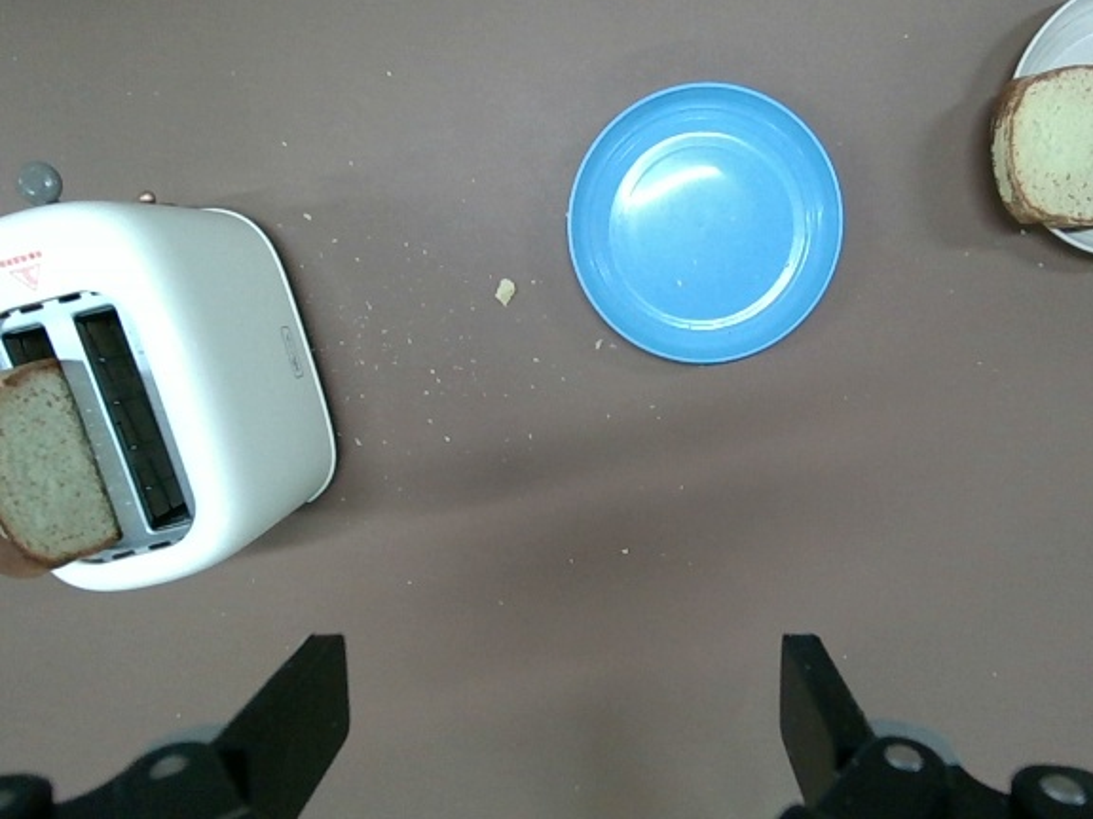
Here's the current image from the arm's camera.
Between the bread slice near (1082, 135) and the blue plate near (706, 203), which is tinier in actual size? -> The bread slice.
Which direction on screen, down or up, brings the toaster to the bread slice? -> Up.
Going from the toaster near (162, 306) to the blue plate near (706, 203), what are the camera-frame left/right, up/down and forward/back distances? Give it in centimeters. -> Right by 31.6 centimeters, up by 8.7 centimeters and forward by 13.8 centimeters.
